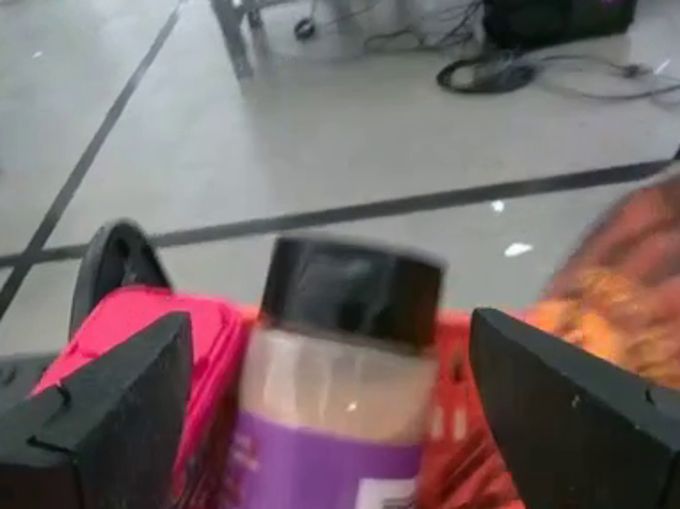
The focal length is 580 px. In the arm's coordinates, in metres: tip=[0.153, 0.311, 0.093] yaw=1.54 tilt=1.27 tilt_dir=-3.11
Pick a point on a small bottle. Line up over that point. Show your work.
Small bottle: at (343, 383)
Going straight down, the gripper lands at: (347, 423)
Offset right in the image ≈ 0.001 m
Offset up in the image ≈ 0.007 m
Image right, in the arm's axes = (cos(yaw), sin(yaw)) = (cos(1.54), sin(1.54)) = (0.031, 1.000)
Image up, in the arm's axes = (-sin(yaw), cos(yaw)) = (-1.000, 0.031)
Move = offset right * image right + offset up * image up = 0.001 * (0.031, 1.000) + 0.007 * (-1.000, 0.031) = (-0.007, 0.001) m
Goal = tip + move = (0.153, 0.311) + (-0.007, 0.001) = (0.146, 0.312) m
Distance to move = sqrt((-0.007)^2 + 0.001^2) = 0.007 m
Lined up before the move (within 0.02 m)? 0.007 < 0.02, so yes
